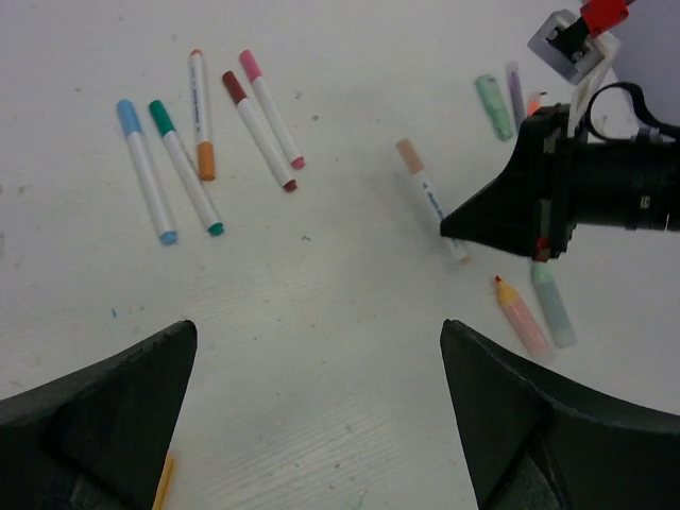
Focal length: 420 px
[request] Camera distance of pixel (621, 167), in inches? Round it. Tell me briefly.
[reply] Around 10 inches.
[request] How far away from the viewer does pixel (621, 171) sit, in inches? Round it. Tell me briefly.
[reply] Roughly 10 inches from the viewpoint.
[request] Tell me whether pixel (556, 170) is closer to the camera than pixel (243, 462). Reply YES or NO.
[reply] YES
